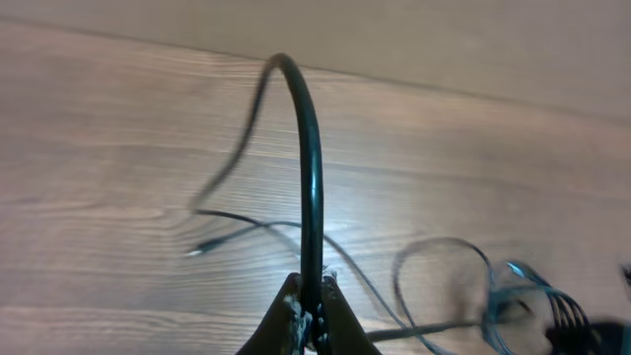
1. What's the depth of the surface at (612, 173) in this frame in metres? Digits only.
0.586
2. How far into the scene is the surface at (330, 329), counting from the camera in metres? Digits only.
0.062
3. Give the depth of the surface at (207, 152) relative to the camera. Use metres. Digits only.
0.450
